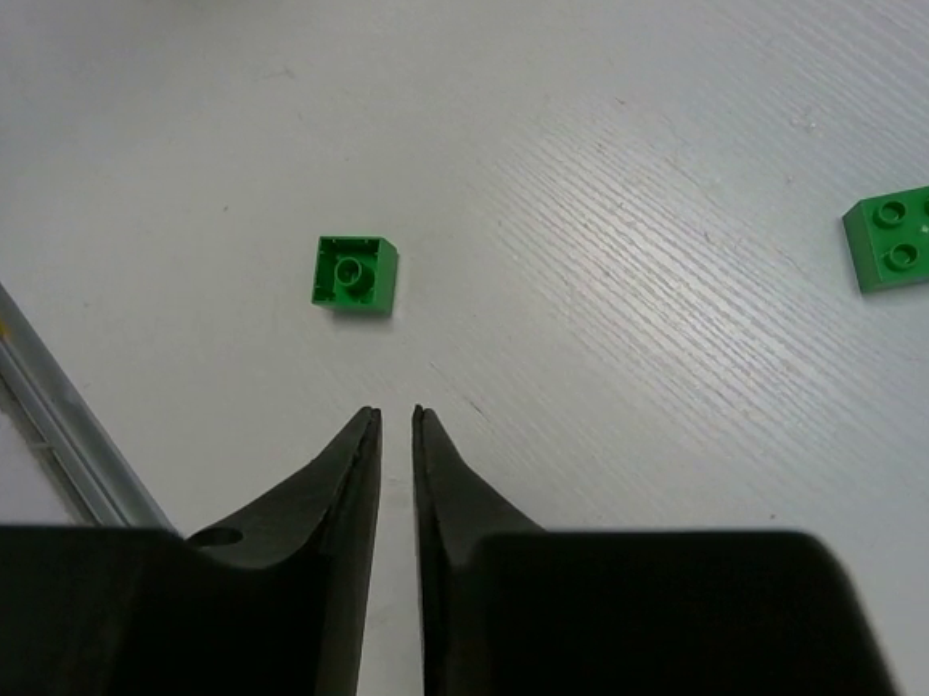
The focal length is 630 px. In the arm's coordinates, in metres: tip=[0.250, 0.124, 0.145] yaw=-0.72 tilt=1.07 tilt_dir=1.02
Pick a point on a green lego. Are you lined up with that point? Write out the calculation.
Green lego: at (354, 272)
Where the gripper would land if lowered straight down: (498, 438)
Gap right in the picture ≈ -0.066 m
Gap up in the picture ≈ 0.078 m
Picture right, in the arm's axes = (cos(yaw), sin(yaw)) = (cos(-0.72), sin(-0.72)) = (0.752, -0.659)
Picture up, in the arm's axes = (-sin(yaw), cos(yaw)) = (0.659, 0.752)
Move = gap right × picture right + gap up × picture up = -0.066 × (0.752, -0.659) + 0.078 × (0.659, 0.752) = (0.002, 0.102) m
New position = tip + move = (0.250, 0.124) + (0.002, 0.102) = (0.252, 0.226) m
Distance to move = √(0.002² + 0.102²) = 0.102 m
Lined up (within 0.02 m)? 0.102 ≥ 0.02, so no
